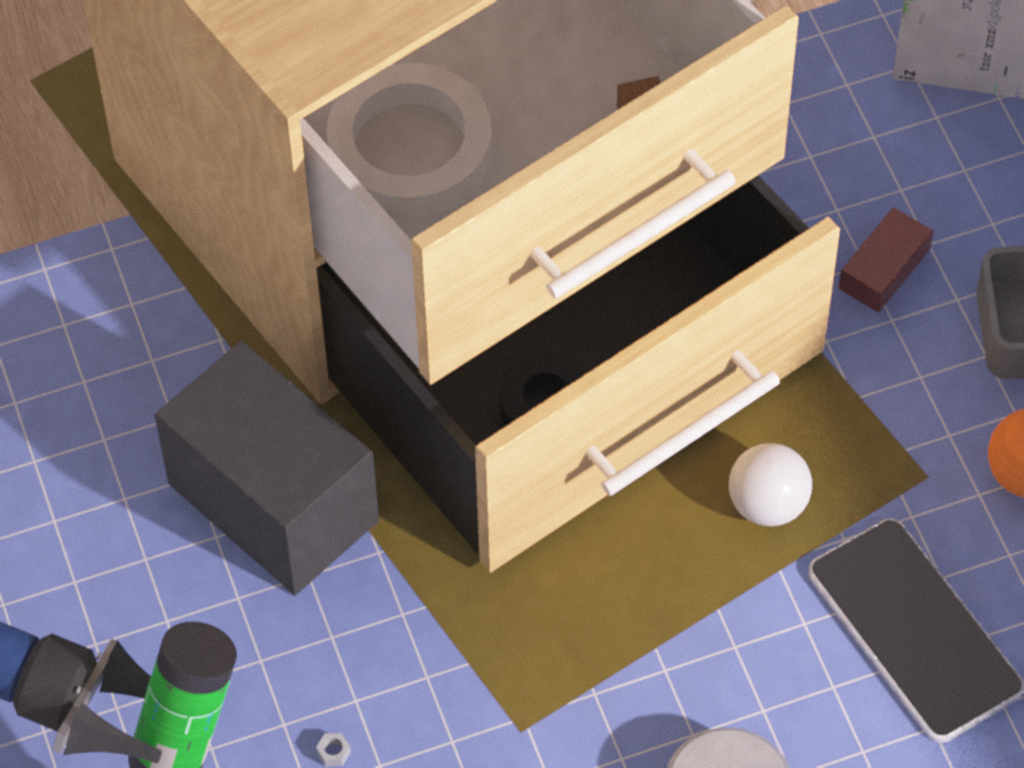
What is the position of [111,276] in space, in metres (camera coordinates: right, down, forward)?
(-0.290, -0.078, 2.442)

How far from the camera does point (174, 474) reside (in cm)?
232.5

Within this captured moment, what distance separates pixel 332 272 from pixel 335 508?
9.16 inches

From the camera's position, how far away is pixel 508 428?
2178mm

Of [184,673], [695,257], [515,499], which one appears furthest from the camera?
[695,257]

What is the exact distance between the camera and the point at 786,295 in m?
2.281

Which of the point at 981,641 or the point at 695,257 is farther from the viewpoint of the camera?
the point at 695,257

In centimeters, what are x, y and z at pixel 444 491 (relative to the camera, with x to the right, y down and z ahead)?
(-4.6, 7.3, 229.5)

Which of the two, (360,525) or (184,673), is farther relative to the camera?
(360,525)

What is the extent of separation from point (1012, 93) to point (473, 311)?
1.857 ft

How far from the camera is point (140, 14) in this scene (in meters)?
2.232

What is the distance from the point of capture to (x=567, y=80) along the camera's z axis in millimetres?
2304

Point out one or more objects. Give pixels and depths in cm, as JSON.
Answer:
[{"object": "box", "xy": [268, 467], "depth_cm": 224.5}, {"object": "block", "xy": [885, 259], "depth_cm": 241.2}]

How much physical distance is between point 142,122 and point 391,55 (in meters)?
0.323

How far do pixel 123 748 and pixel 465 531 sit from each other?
31.9cm

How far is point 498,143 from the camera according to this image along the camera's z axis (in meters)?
2.278

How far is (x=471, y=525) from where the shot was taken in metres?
2.285

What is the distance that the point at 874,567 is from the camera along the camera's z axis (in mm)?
2303
